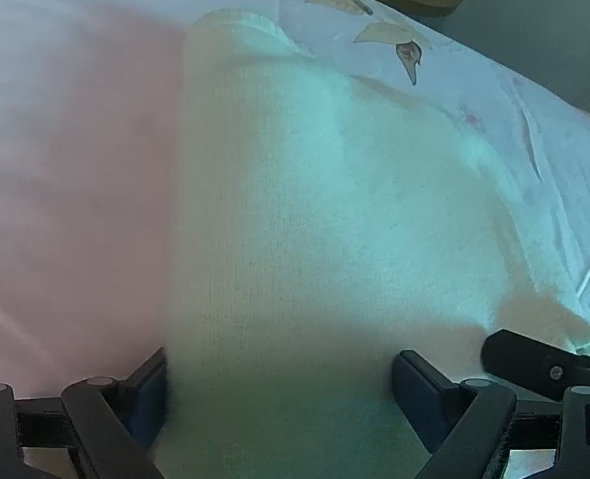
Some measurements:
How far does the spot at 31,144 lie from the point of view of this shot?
6.8 inches.
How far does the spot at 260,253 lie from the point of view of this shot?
5.8 inches.
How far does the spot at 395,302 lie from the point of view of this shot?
6.3 inches.
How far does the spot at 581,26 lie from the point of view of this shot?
43.3 inches.
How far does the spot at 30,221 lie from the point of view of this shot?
6.1 inches.
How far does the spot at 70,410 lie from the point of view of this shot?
3.3 inches.
